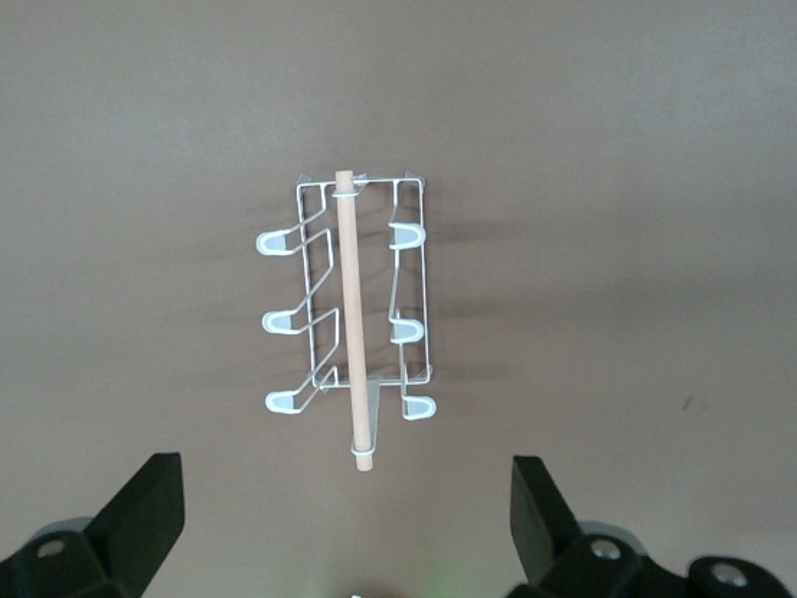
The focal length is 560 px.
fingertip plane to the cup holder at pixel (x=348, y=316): 28 centimetres.
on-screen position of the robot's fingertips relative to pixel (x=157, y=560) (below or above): Above.
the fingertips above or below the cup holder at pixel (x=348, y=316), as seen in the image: Below.
